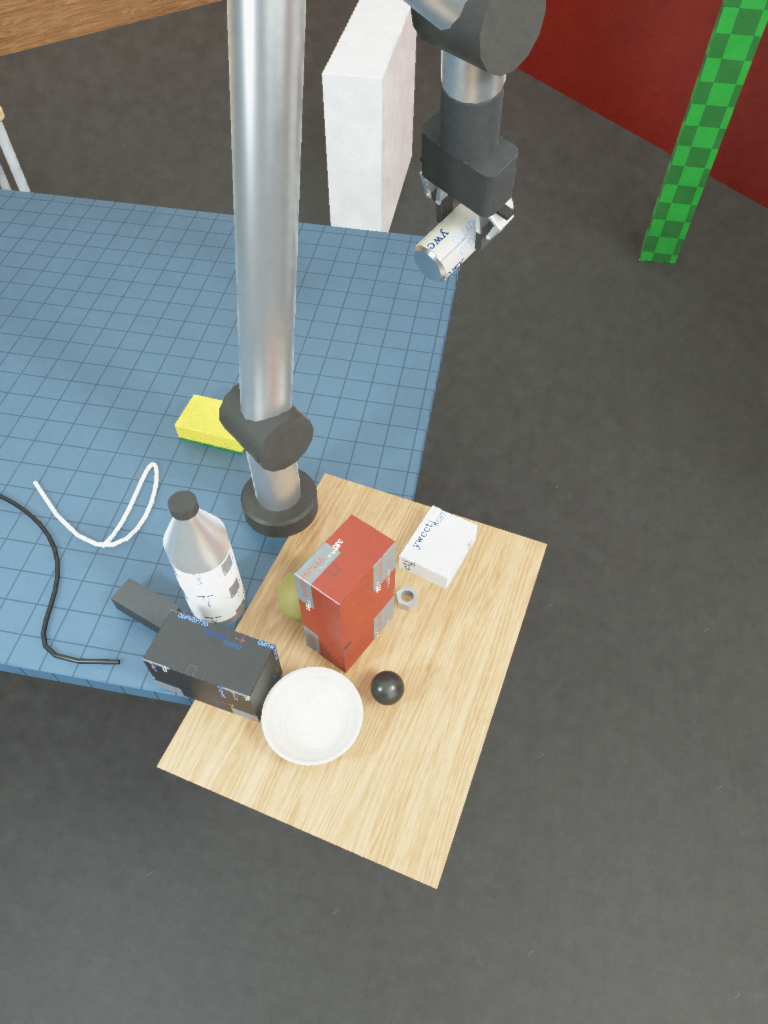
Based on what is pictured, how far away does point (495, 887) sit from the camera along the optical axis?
4.228ft

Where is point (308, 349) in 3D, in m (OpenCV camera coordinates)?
(-0.126, -0.271, 1.220)

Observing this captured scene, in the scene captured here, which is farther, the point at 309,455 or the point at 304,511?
the point at 309,455

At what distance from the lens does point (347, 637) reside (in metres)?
0.82

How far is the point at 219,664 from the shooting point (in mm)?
804

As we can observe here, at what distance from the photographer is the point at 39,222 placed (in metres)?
1.43

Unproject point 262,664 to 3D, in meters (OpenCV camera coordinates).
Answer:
(-0.133, 0.168, 0.804)

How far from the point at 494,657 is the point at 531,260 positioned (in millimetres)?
1799

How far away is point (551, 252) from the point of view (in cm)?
238.5

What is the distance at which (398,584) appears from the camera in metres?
0.95

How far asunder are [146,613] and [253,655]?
0.17 m

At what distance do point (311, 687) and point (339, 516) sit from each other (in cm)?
25.5

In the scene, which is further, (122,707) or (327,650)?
(122,707)

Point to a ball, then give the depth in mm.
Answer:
(387, 688), 831 mm

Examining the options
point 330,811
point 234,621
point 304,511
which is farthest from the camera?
point 304,511

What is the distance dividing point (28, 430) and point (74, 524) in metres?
0.21

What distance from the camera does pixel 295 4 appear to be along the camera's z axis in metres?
0.55

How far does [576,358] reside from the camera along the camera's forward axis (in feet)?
6.86
